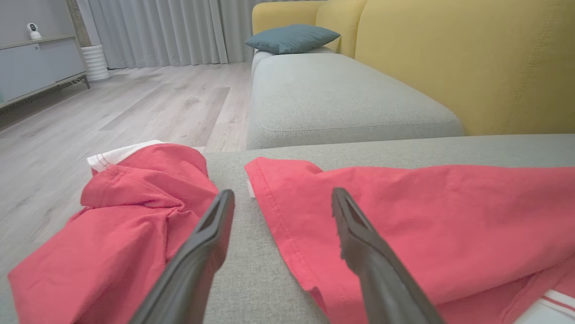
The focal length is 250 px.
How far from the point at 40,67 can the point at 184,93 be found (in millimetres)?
1128

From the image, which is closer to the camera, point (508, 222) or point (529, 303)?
point (529, 303)

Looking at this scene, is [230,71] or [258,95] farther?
[230,71]

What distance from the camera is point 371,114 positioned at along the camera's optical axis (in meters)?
0.633

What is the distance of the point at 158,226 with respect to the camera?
208mm

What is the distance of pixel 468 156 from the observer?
0.375 m

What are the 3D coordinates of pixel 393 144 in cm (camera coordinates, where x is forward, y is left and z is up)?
(43.3, -18.4, 3.1)

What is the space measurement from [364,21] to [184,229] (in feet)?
5.000

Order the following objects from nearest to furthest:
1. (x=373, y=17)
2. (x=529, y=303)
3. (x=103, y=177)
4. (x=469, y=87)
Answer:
(x=529, y=303) < (x=103, y=177) < (x=469, y=87) < (x=373, y=17)

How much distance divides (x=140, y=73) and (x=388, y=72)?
10.350 ft

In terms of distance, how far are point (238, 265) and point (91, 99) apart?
2.600 meters

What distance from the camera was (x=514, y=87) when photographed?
56.4 cm

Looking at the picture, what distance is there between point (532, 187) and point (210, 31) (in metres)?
3.780

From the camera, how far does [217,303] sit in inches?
7.47

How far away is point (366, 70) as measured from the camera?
3.480 ft

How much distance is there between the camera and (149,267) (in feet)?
0.622

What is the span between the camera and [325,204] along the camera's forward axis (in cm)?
24.1

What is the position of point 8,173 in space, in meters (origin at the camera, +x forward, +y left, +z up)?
(1.092, 1.345, -0.051)

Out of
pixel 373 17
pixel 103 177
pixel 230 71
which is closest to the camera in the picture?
pixel 103 177

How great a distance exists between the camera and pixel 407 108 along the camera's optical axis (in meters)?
0.658

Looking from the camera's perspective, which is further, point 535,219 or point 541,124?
point 541,124

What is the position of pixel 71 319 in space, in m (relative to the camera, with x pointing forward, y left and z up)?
(0.130, 0.126, -0.091)

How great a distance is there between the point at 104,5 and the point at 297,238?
4207 millimetres
